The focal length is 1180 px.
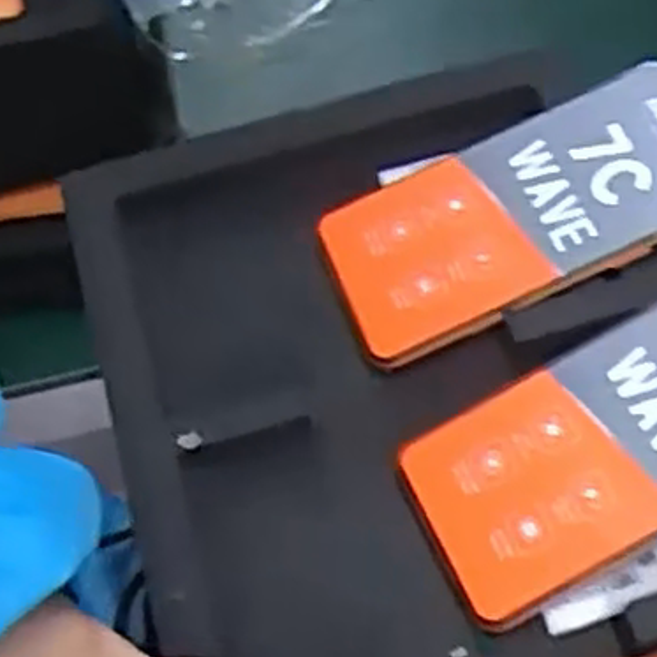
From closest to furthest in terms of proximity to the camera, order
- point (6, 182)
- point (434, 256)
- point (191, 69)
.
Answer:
1. point (434, 256)
2. point (191, 69)
3. point (6, 182)

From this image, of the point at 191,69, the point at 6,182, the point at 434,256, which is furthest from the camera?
the point at 6,182

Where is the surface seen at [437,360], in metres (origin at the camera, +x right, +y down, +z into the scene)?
(0.042, 0.012, 0.452)

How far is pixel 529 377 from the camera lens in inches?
17.08

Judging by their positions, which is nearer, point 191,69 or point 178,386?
point 178,386

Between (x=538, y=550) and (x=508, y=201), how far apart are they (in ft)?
0.455

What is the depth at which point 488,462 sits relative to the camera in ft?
1.396

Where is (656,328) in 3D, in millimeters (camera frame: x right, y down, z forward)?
(121, 0, 427)

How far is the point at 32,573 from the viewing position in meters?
0.362

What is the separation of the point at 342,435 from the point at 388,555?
4.7 centimetres

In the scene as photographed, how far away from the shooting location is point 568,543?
40.8 cm

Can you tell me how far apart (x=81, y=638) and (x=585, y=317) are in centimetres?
21.1

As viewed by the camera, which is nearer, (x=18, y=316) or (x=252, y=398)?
(x=252, y=398)

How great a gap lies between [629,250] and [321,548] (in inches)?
6.31

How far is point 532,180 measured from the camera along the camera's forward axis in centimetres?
46.3

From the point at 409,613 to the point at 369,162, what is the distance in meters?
0.188

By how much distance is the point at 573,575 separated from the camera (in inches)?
15.92

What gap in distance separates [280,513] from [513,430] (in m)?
0.089

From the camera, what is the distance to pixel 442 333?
451mm

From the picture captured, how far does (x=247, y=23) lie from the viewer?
1.804 ft

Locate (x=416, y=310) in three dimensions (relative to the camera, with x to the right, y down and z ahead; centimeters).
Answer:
(3.4, -0.7, 45.4)

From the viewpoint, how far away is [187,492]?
0.426 metres

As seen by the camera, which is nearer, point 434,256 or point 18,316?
point 434,256
